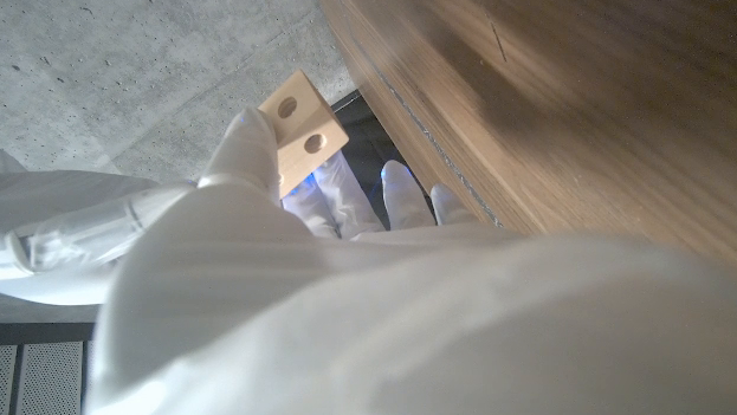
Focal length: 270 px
### what depth is the spot at pixel column 464, row 177 at
A. 20 centimeters B. 34 centimeters
B

### what depth is the block at column 302, row 129 at
A. 20 centimeters B. 9 centimeters C. 13 centimeters
C

### what depth is the spot at pixel column 525, row 199 at
A. 11 centimeters B. 5 centimeters C. 3 centimeters D. 23 centimeters
D

### what depth is the spot at pixel column 140, row 47 at
A. 57 centimeters B. 83 centimeters C. 175 centimeters D. 120 centimeters
A

### what depth is the spot at pixel column 614, row 180 at
A. 25 centimeters B. 8 centimeters C. 14 centimeters D. 46 centimeters
C

